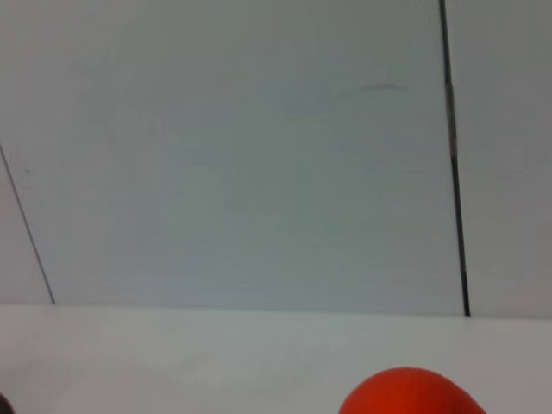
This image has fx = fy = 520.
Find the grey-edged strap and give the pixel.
I can't find the grey-edged strap in this picture.
More than 1300 mm between the camera and the pale panelled wall located at (x=260, y=155)?
no
What's the range from the camera to the spot at (x=290, y=276)? A rough figure will do. Reply in plain English.
It's roughly 552 mm from the lens.
